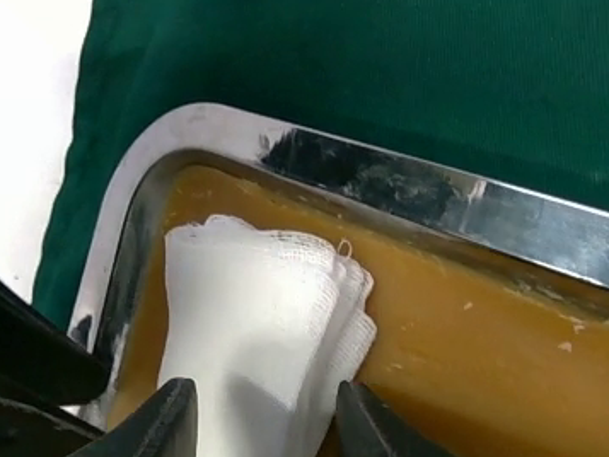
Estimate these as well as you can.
forward reach from the gripper tips to the dark green cloth drape at (447, 29): 5.1 cm
the dark green cloth drape at (447, 29) side-to-side offset relative to the gripper: 4.1 cm to the right
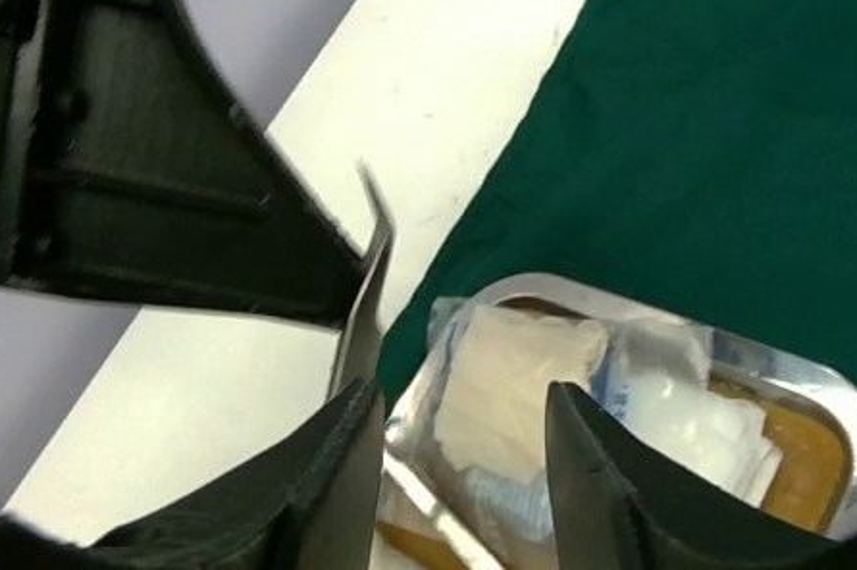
forward reach from the gripper tips to the green cloth at (800, 137): 17.4 cm
the green cloth at (800, 137) side-to-side offset relative to the gripper: 14.5 cm to the right
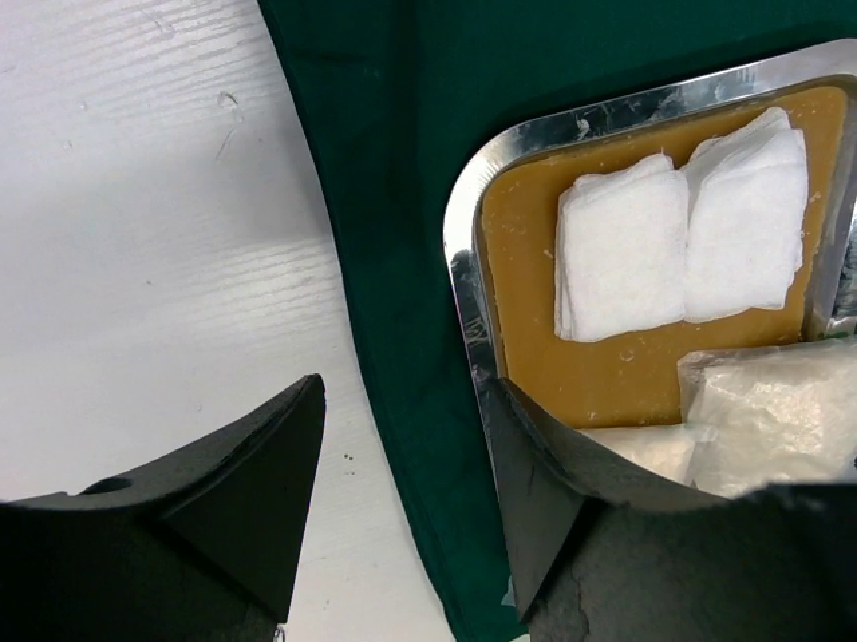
forward reach from the gripper tips to the green cloth at (403, 86): 8.9 cm
the green cloth at (403, 86) side-to-side offset relative to the gripper: 0.4 cm to the left
